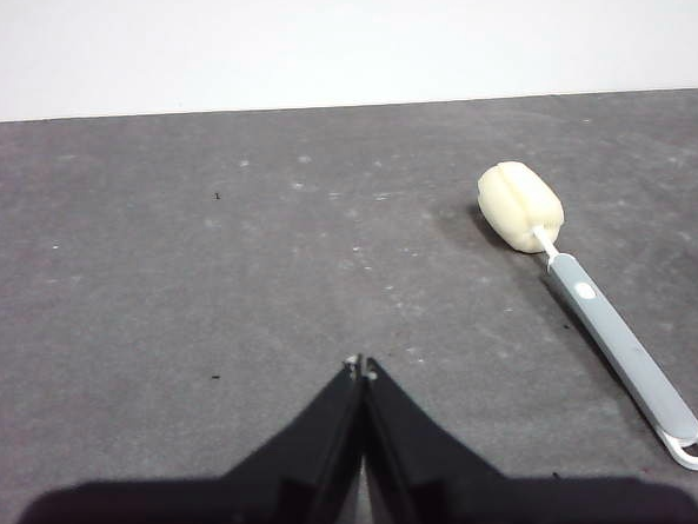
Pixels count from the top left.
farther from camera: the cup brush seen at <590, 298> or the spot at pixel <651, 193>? The spot at pixel <651, 193> lies farther out.
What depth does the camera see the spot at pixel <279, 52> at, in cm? About 69.0 centimeters.
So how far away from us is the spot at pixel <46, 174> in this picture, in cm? Somewhere near 53.8 centimeters.
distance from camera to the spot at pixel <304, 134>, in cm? Approximately 65.1 centimeters.
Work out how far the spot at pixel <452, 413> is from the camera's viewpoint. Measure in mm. Around 270 millimeters.
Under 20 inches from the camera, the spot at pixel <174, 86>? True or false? False
